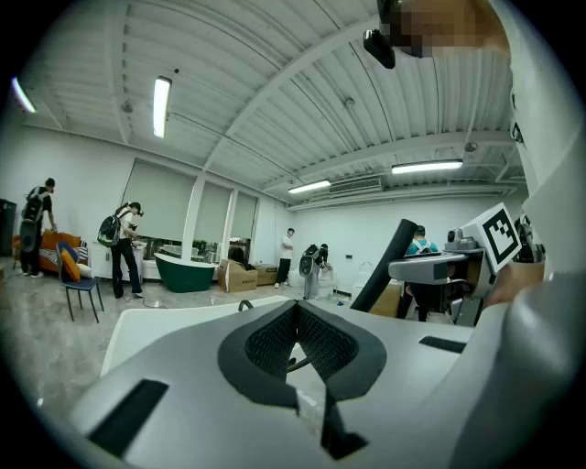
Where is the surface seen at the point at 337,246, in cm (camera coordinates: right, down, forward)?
(119.1, 36.0, 366.3)

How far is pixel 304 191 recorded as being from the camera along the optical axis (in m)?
3.94

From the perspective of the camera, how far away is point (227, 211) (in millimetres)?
3416

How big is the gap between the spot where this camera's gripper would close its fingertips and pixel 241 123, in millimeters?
2176

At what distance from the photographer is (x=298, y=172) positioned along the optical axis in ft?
9.52

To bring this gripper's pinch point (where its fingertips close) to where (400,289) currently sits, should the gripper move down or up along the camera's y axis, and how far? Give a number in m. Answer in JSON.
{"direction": "down", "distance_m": 0.906}

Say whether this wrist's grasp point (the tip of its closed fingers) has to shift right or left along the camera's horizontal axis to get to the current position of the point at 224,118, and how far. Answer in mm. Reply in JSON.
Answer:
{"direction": "left", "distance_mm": 999}

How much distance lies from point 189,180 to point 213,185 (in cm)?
61.8

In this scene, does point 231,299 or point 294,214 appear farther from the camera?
point 294,214

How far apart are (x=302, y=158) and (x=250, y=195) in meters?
2.02

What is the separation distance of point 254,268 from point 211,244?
124.4cm

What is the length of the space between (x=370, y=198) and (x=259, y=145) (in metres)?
2.57

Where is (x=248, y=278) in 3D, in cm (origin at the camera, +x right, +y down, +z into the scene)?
(-101.3, 101.7, 293.7)

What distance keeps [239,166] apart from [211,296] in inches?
111.81

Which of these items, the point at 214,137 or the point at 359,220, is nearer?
the point at 214,137

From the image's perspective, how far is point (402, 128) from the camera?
4.305 feet

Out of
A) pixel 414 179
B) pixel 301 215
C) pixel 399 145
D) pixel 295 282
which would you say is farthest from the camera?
pixel 301 215

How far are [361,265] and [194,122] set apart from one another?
4105 millimetres

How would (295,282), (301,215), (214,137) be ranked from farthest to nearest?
(301,215), (295,282), (214,137)

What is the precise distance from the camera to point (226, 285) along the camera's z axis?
102.51 inches

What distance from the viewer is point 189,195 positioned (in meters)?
2.69

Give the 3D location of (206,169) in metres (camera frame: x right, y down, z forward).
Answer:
(-1.979, -1.451, 2.671)

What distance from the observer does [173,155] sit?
6.735ft

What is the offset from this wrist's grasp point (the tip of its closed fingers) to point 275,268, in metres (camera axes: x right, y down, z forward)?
(-0.509, 0.896, 3.530)

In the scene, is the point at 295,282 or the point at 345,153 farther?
the point at 295,282

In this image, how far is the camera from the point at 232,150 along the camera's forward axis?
2.31 m

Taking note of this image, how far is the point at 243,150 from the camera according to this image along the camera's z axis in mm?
2316
